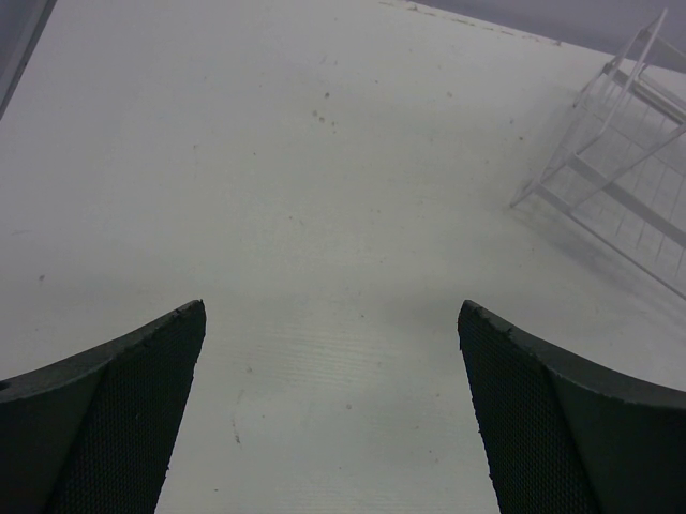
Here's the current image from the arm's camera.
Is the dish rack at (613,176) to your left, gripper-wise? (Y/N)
N.
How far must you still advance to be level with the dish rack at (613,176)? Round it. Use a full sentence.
In the gripper's forward direction, the gap from the tips to the dish rack at (613,176) measures 24 cm.
